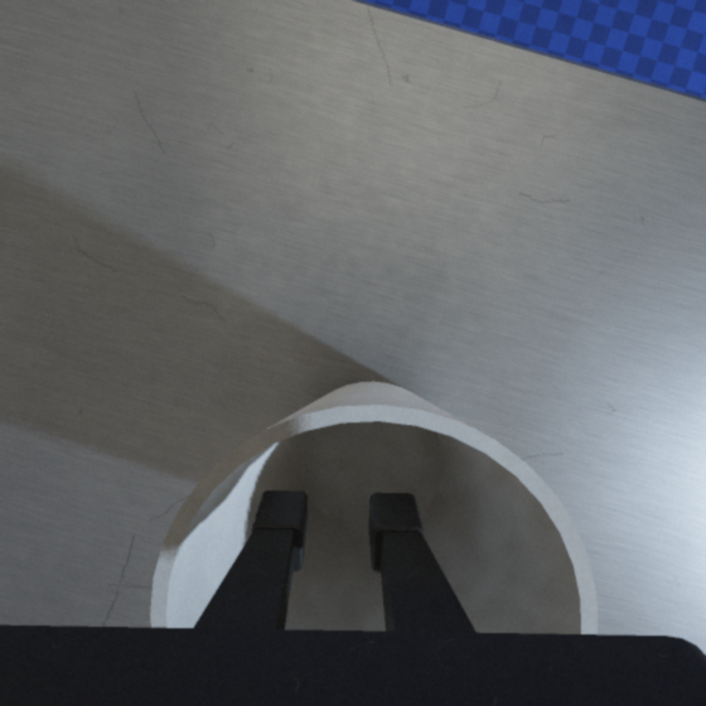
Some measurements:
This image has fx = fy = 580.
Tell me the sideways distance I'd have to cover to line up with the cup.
Right: 38 mm.
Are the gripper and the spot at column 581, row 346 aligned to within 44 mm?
No.
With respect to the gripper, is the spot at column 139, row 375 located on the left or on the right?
Left.
